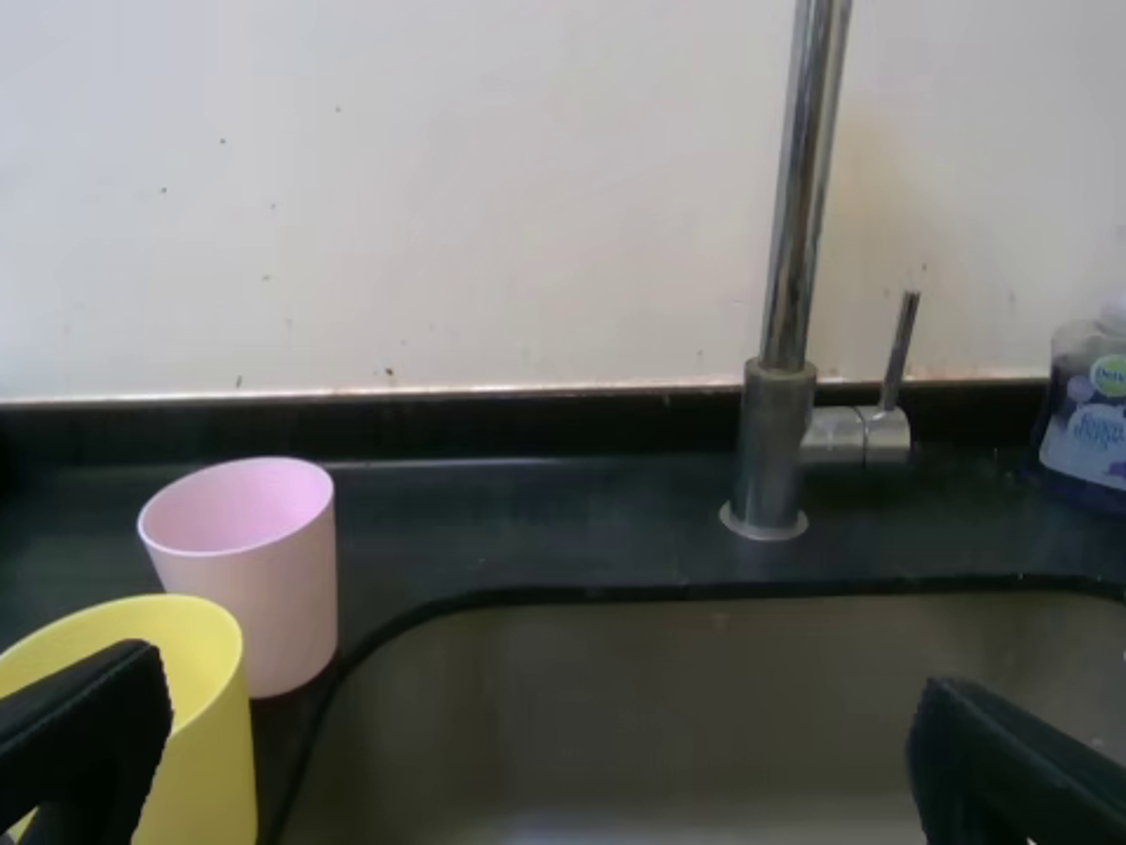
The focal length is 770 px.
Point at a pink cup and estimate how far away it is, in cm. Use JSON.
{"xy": [238, 524], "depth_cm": 34.6}
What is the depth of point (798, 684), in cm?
35.3
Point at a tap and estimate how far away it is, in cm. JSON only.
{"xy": [794, 435], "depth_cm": 39.2}
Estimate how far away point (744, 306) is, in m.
0.480
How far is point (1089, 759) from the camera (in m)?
0.074
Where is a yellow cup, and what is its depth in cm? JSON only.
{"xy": [200, 806], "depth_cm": 20.8}
